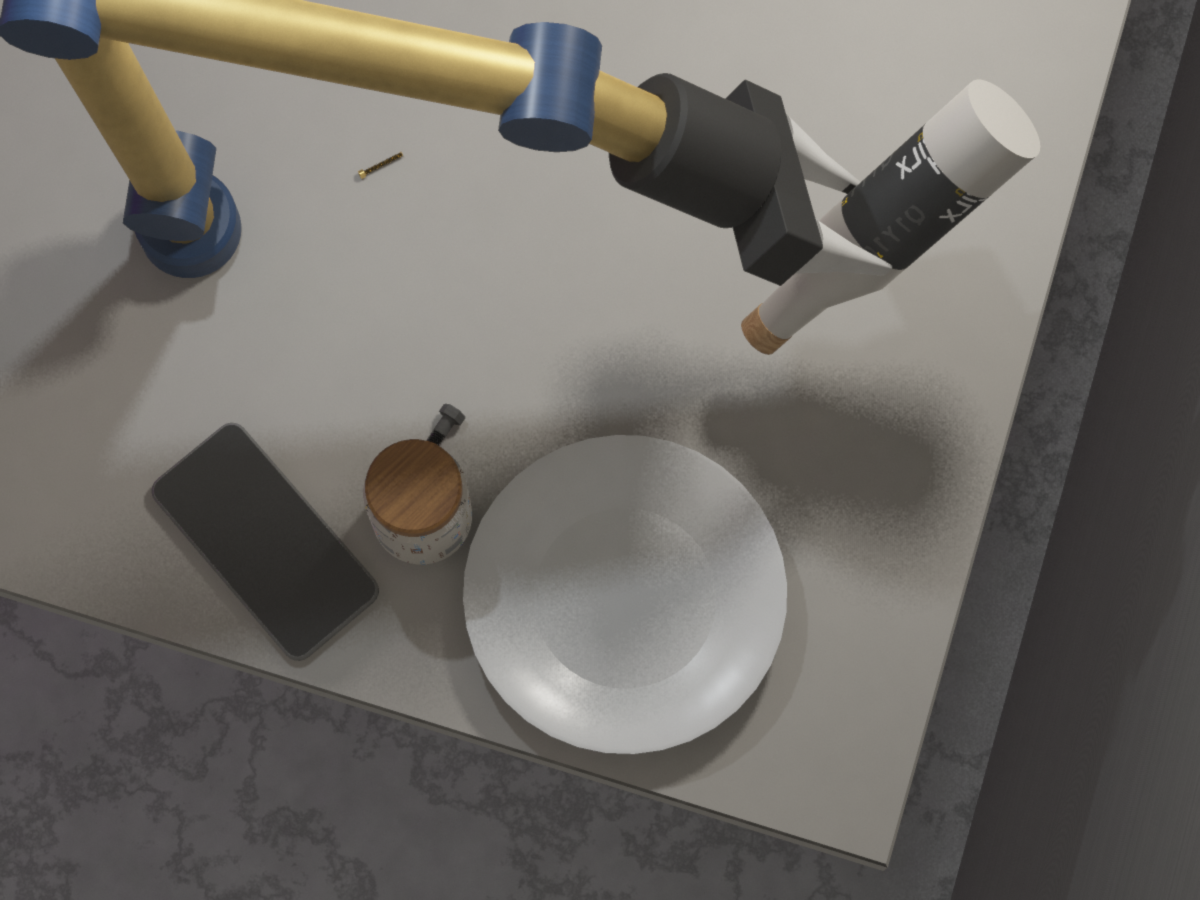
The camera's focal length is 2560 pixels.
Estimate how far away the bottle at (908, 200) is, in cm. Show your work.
Physical span ≈ 23.6 cm
Edges: (748, 341), (1018, 106)
Span in the image = √((1018 − 748)² + (341 − 106)²) = 358 px
Distance from the camera = focal length × physical span ÷ span in the image = 2560 × 23.6 ÷ 358 = 168.8 cm
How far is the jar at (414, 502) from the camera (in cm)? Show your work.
Physical span ≈ 6.5 cm
Edges: (370, 519), (466, 483)
Span in the image = √((466 − 370)² + (519 − 483)²) = 103 px
Distance from the camera = focal length × physical span ÷ span in the image = 2560 × 6.5 ÷ 103 = 161.6 cm
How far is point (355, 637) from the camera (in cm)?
170.0
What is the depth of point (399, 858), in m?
2.505
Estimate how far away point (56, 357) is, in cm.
174.6
